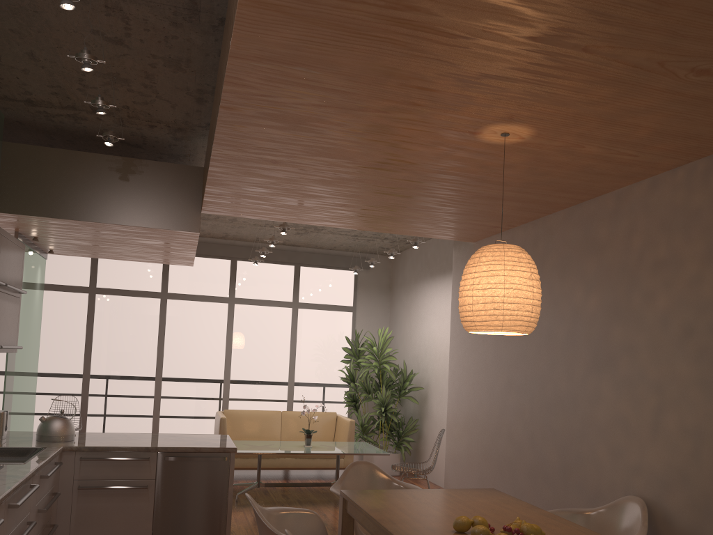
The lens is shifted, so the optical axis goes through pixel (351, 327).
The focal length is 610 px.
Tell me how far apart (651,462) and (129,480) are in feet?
11.3

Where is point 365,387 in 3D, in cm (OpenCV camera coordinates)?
(19, 86, 875)

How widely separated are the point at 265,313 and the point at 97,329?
2515mm

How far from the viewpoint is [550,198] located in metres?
4.33

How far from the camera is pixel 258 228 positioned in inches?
343

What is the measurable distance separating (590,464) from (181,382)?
6771 mm

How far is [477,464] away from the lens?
5645 mm

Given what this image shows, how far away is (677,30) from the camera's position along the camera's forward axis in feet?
7.04

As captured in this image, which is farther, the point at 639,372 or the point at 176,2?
the point at 639,372

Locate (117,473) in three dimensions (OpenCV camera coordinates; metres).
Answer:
(-1.67, 1.04, 4.36)

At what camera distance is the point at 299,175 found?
406 centimetres

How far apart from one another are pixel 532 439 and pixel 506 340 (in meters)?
0.90

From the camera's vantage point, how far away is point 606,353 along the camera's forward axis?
404 cm

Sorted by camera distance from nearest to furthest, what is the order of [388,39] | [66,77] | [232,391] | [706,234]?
1. [388,39]
2. [706,234]
3. [66,77]
4. [232,391]

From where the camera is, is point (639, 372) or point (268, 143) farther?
point (639, 372)

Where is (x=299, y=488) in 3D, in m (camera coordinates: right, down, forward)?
(-0.65, 1.97, 7.50)

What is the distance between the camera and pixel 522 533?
2.71 metres

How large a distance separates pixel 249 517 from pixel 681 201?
4.64 meters

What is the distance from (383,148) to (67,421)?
9.92 feet

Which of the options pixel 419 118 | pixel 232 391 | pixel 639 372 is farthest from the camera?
pixel 232 391

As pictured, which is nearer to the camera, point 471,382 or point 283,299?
point 471,382

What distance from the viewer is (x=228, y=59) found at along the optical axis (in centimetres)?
252

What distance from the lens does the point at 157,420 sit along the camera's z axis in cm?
930
